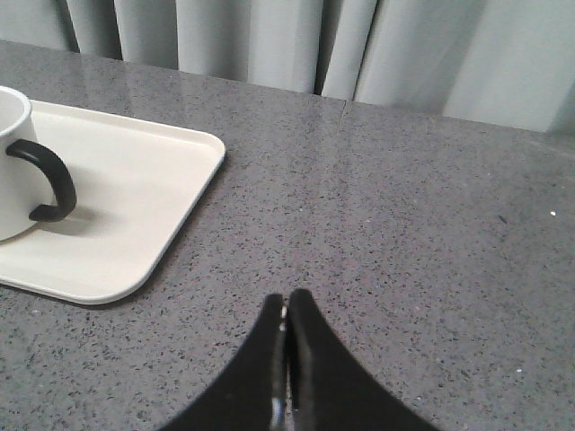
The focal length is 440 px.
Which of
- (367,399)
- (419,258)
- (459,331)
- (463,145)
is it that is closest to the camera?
(367,399)

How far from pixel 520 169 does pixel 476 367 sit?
26.3cm

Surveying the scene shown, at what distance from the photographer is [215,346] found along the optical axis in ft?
0.913

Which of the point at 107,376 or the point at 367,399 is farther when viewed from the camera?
the point at 107,376

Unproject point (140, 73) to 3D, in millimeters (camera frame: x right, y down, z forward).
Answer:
(-188, -172, 580)

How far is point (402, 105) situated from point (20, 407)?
49.9cm

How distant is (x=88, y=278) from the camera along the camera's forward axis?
1.014 ft

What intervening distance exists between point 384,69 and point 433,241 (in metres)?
0.251

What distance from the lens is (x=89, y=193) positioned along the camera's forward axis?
0.382 meters

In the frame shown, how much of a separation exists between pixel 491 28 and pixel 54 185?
47.2 centimetres

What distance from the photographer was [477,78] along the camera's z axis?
1.758ft

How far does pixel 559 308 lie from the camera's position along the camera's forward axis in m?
0.322

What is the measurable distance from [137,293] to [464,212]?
11.23 inches

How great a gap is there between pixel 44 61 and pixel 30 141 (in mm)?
346

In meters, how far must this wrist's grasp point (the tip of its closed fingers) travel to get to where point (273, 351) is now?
0.034

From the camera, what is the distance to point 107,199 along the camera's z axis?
377mm

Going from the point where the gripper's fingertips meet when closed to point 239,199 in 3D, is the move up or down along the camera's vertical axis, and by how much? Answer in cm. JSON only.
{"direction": "up", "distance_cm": 3.7}

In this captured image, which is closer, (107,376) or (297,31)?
(107,376)

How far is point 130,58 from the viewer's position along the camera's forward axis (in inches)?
24.15

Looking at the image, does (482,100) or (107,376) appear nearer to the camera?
(107,376)

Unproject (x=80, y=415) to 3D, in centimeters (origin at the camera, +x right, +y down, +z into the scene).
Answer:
(-11.0, 11.3, 24.0)

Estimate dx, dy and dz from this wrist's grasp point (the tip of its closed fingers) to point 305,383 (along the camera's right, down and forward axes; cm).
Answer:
(0.0, -0.2, -4.3)

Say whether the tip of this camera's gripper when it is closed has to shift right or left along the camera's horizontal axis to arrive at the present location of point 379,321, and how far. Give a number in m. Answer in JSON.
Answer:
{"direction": "right", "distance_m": 0.061}

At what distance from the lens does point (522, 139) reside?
51.4 centimetres

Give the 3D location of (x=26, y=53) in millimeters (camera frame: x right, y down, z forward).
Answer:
(-347, -204, 599)

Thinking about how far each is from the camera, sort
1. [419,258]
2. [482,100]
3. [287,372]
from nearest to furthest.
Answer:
[287,372] < [419,258] < [482,100]

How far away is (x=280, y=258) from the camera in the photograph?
1.119ft
